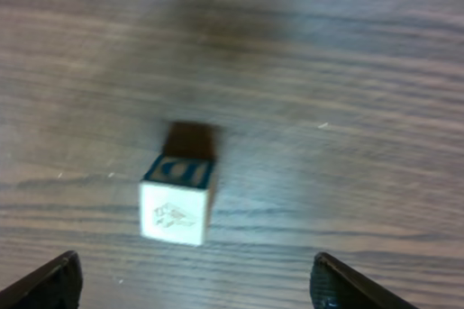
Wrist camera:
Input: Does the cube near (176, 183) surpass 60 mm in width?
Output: no
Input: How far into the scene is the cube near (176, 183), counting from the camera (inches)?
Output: approximately 5.0 in
